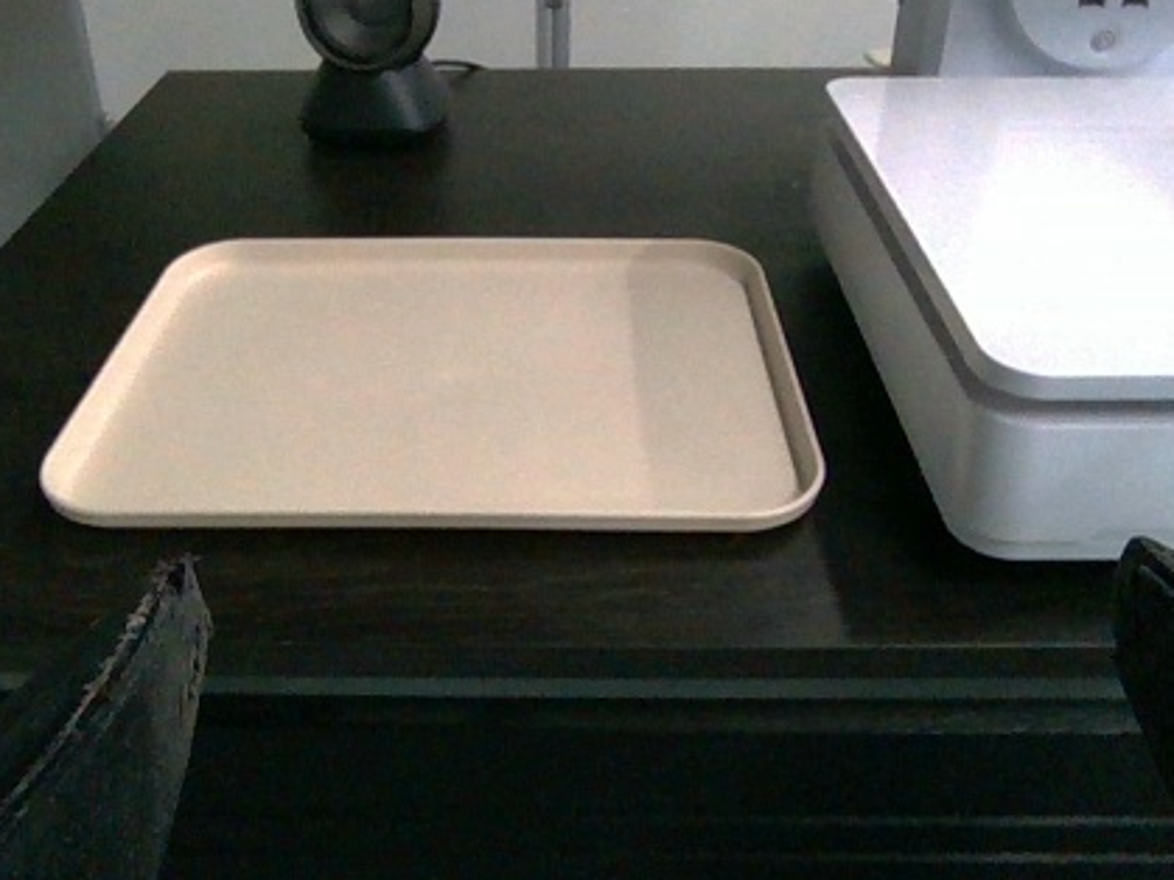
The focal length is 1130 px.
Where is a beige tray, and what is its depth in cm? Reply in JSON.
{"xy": [292, 382], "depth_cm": 49.9}
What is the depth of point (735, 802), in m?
0.392
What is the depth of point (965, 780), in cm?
39.0
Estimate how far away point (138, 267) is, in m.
0.596
